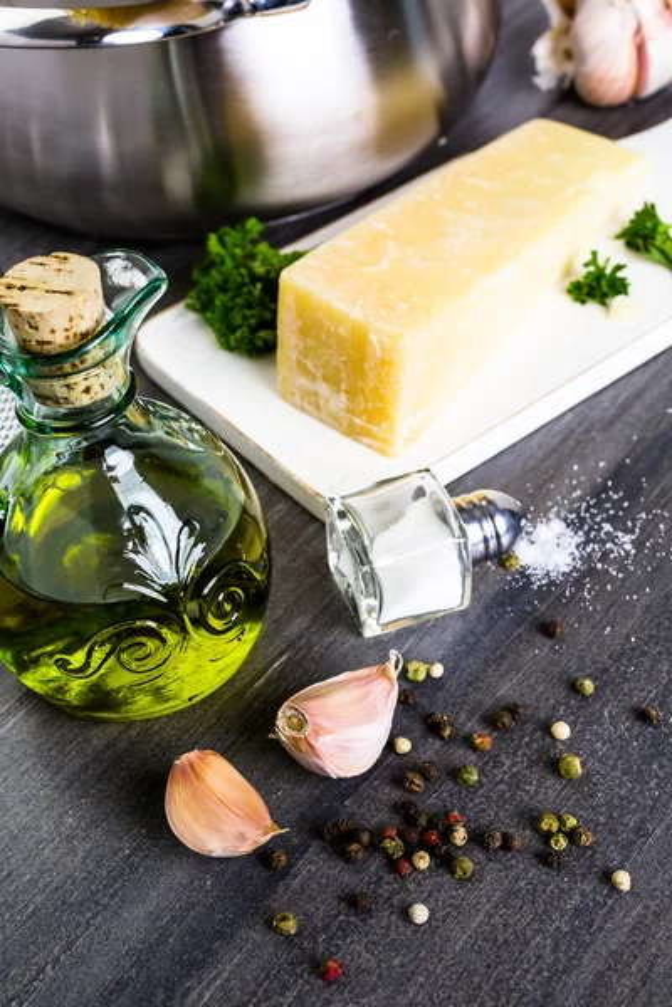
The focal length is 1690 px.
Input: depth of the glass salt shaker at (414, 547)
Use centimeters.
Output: Around 50.1 cm
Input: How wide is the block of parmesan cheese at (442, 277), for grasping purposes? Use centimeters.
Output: Around 5.9 cm
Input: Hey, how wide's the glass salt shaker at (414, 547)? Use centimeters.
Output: Around 4.3 cm
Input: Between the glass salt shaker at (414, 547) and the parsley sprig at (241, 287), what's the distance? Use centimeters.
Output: Around 13.3 cm
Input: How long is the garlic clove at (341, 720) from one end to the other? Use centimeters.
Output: Around 4.0 cm
